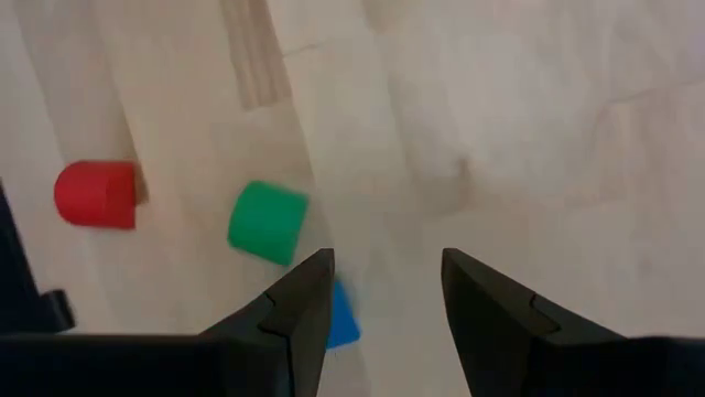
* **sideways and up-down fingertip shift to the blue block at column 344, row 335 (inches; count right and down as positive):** [-0.6, 2.4]
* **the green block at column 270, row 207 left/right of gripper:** left
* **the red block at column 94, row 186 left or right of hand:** left
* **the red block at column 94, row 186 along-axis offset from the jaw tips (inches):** 2.8
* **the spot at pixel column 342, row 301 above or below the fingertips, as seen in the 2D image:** below
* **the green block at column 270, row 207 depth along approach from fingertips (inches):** 2.4
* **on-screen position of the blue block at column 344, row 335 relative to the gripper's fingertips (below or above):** below
